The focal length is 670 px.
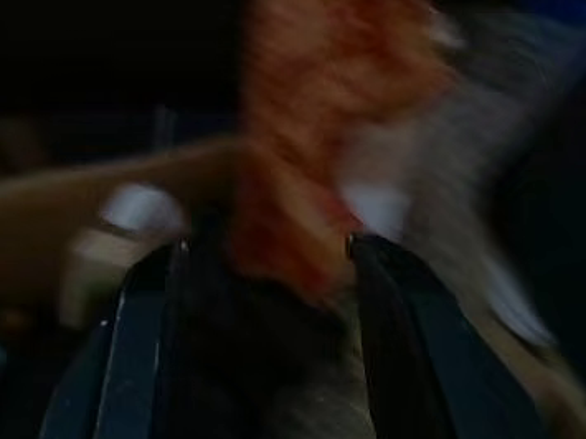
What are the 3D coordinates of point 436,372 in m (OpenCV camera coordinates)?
(0.016, 0.017, 0.078)

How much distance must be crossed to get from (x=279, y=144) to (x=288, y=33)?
5.0 cm

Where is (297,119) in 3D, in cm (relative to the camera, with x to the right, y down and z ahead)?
(0.1, -3.5, 23.2)

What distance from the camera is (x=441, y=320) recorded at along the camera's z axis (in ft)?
0.282

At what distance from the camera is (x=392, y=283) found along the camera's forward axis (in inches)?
3.64

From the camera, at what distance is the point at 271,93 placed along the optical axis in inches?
9.42

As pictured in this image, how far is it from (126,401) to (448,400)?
3.4 cm

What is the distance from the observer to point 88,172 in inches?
11.93

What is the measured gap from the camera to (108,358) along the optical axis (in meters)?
0.076

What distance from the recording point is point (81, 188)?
30.1 centimetres

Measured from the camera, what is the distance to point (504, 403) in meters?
0.077

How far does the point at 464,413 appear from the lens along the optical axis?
75 mm

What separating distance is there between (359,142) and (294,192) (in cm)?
2.8

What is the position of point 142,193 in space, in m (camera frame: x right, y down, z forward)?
(-0.063, -0.011, 0.275)

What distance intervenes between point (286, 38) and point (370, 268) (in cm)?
16.8

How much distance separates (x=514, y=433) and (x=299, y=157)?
161 millimetres

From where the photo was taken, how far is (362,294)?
0.343ft
